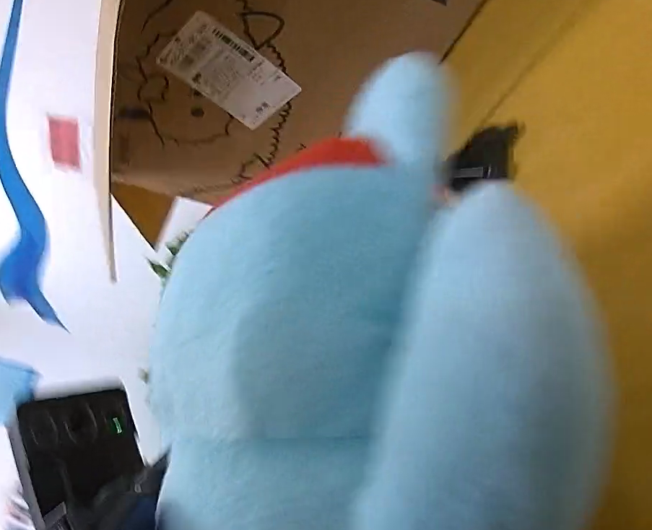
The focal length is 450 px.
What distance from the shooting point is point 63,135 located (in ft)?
4.18

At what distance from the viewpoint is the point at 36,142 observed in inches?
50.75

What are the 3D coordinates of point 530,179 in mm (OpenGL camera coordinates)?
(96, 45, -193)

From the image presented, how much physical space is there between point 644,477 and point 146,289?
6.909 feet

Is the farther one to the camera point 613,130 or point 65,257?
point 65,257

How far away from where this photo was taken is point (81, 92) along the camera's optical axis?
3.752 ft

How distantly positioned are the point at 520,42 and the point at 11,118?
1.57 m

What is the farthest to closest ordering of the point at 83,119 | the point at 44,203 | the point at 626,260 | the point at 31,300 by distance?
1. the point at 31,300
2. the point at 44,203
3. the point at 83,119
4. the point at 626,260

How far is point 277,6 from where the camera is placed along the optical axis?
0.33 metres

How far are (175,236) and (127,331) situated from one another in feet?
3.12

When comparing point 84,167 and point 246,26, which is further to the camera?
point 84,167

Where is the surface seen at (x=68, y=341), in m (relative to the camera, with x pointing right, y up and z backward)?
(-1.619, -0.405, -2.429)

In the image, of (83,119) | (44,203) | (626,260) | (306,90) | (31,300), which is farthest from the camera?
(31,300)

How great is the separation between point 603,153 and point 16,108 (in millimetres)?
1604

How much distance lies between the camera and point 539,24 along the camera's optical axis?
0.21 metres

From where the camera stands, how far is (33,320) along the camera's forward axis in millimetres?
2385

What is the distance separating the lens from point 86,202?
5.025 feet

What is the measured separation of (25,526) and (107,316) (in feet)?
4.30

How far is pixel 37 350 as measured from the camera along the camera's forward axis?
232.3 centimetres

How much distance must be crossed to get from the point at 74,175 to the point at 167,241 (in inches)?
18.41

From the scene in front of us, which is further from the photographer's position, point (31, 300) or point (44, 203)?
point (31, 300)

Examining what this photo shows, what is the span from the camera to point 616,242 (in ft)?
0.43

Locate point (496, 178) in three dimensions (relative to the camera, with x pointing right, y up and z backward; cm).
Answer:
(9.0, 5.0, -22.4)
